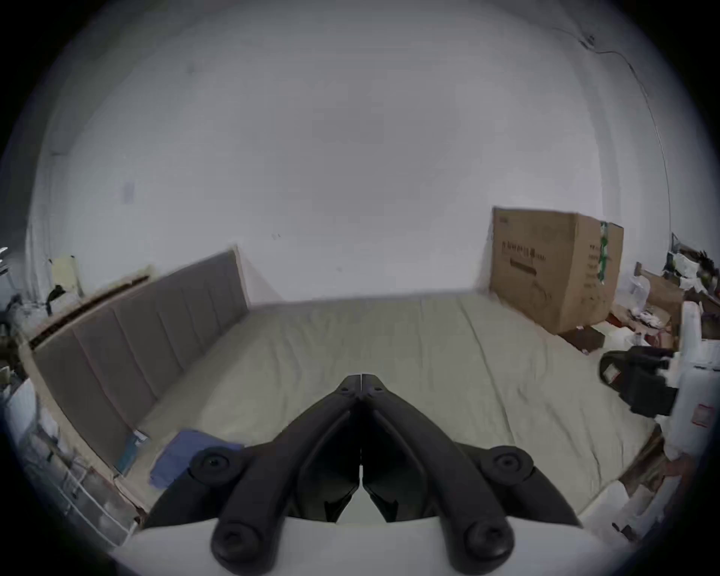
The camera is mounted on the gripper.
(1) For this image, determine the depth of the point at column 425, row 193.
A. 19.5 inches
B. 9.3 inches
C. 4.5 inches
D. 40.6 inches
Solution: D.
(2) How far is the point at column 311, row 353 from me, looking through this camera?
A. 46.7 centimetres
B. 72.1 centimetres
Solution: B.
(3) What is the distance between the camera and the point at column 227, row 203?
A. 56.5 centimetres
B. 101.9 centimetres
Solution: B.
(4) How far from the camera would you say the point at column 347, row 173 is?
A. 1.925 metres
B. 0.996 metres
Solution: B.
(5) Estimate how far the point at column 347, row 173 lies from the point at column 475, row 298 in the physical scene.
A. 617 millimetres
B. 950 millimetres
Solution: B.
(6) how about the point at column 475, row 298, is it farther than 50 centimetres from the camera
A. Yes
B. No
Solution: A.
